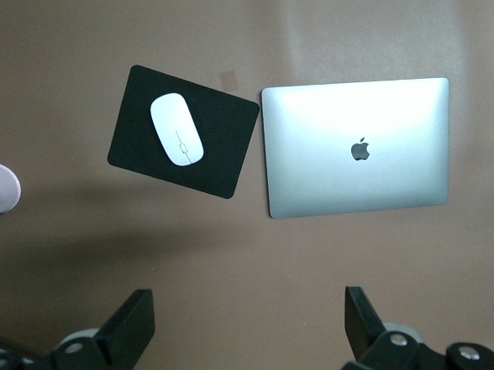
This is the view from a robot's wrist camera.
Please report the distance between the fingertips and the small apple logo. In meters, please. 0.405 m
